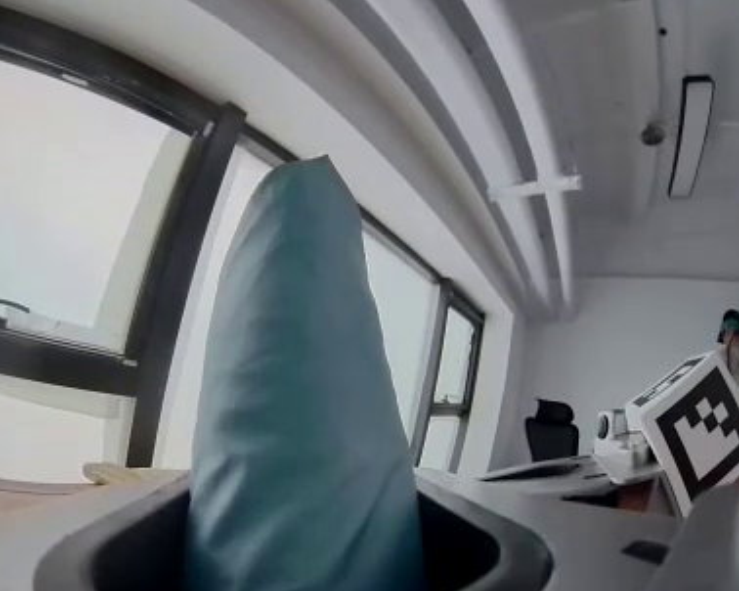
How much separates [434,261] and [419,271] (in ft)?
0.38

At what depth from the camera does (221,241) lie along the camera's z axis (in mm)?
910

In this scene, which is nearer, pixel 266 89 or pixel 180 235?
pixel 180 235

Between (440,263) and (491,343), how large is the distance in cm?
124.3

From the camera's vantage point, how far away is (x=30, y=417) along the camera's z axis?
38.9 cm

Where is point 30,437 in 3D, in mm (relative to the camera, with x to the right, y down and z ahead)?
(-834, 350, 380)

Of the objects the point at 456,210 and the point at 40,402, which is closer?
the point at 40,402

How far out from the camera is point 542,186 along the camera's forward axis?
1.32 m

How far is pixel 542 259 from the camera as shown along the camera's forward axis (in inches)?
83.44

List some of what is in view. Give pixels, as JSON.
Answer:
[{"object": "umbrella", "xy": [309, 496]}]

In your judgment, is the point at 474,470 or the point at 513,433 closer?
the point at 474,470

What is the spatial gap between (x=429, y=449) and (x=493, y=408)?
2.451ft

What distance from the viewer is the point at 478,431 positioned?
8.263 ft

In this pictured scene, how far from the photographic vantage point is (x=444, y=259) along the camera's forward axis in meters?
1.83

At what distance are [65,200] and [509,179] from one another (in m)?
1.69

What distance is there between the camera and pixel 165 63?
25.22 inches

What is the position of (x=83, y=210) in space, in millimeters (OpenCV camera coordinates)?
(-749, -259, 553)

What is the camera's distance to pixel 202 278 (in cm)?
84.3
